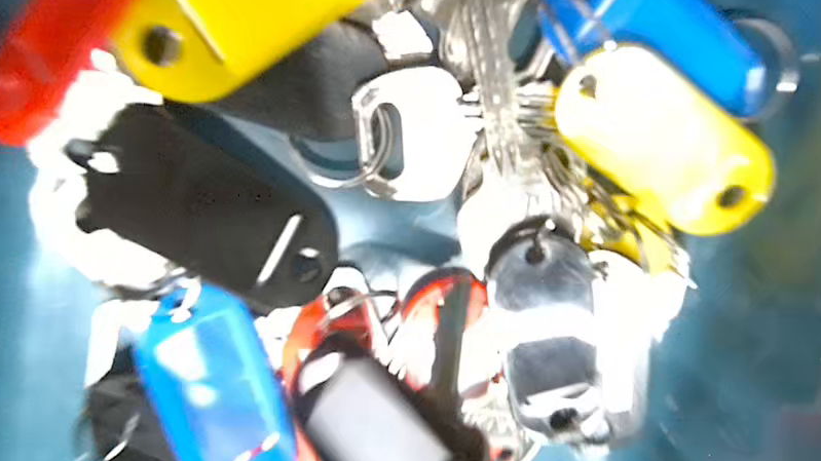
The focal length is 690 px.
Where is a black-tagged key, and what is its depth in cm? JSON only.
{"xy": [204, 204], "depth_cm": 11.4}
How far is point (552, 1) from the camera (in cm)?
12.0
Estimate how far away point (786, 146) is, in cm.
13.2
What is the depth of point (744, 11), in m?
0.126
